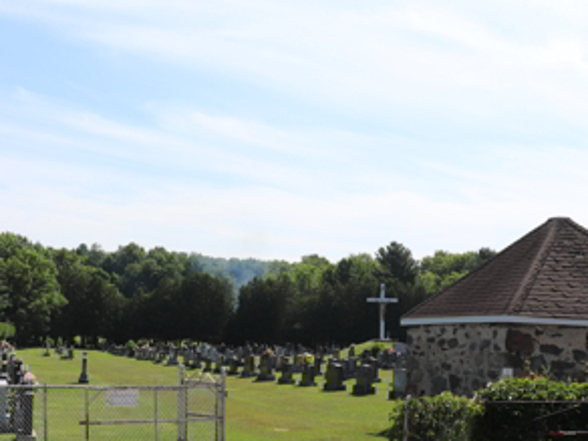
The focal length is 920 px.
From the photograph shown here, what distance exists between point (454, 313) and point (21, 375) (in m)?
11.5

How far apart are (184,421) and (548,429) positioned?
6499 millimetres

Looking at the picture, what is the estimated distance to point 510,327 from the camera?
70.1 ft

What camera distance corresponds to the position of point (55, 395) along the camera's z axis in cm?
3196

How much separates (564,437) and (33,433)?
10.1 meters

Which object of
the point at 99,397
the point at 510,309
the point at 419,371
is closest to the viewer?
the point at 510,309

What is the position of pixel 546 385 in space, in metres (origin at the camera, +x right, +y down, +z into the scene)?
(3.64, 2.41, 13.83)

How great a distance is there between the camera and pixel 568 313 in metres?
21.7

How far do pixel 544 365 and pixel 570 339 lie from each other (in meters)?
0.88

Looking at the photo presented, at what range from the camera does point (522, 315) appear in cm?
2106

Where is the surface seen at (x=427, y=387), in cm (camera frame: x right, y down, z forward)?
(348, 441, 2463)

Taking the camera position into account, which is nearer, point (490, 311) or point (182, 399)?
point (182, 399)

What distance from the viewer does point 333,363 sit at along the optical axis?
39066 mm

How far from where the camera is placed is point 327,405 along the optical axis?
101 ft

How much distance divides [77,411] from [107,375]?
20532 millimetres

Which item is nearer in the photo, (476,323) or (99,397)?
(476,323)

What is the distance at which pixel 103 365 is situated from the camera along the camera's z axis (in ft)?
186

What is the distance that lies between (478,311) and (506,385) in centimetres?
882

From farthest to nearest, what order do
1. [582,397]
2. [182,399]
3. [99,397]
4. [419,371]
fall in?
1. [99,397]
2. [419,371]
3. [182,399]
4. [582,397]

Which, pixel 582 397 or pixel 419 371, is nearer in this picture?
pixel 582 397

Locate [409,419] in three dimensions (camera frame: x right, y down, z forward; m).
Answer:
(1.55, 2.70, 12.60)

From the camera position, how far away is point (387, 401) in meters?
32.3

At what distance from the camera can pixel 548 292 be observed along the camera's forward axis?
22140mm
